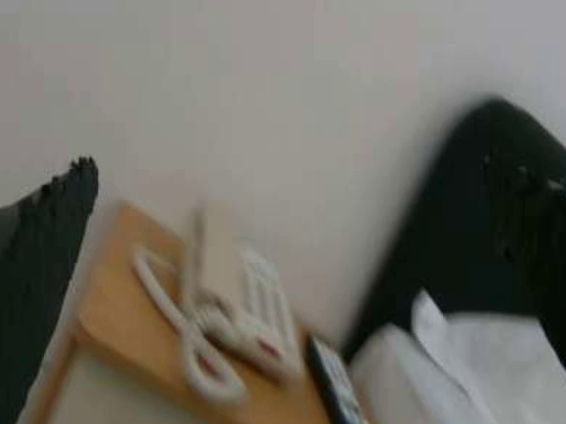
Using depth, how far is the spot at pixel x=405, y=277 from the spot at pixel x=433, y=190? 11.4 cm.
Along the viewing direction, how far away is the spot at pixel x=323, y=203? 77.2 cm.
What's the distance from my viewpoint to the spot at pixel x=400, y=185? 79.1 cm.
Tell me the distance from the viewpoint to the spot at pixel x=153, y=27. 66.5 cm.
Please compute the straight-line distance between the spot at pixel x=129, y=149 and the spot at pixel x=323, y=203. 30.8 cm.
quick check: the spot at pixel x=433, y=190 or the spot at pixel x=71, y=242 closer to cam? The spot at pixel x=71, y=242.
